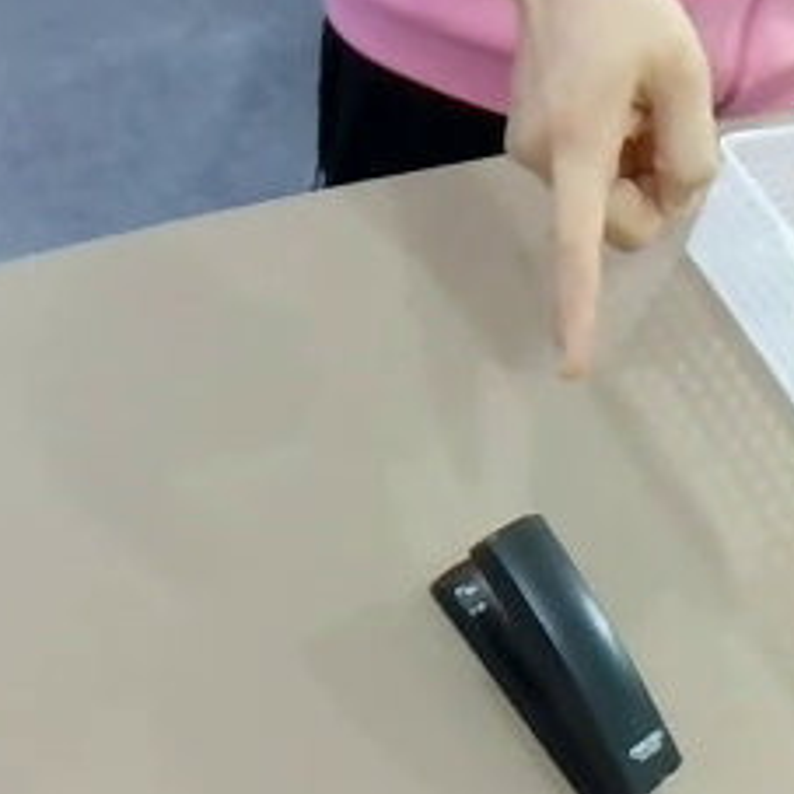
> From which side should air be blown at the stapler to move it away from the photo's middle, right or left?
left
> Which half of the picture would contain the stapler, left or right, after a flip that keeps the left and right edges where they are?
right
